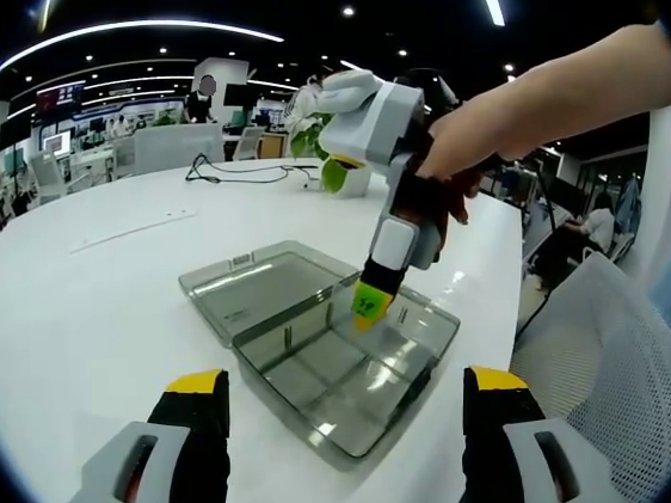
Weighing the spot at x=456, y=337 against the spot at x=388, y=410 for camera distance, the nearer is the spot at x=388, y=410.
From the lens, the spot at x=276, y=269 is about 0.289m away.
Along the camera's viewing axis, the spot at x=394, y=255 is 0.155m out.
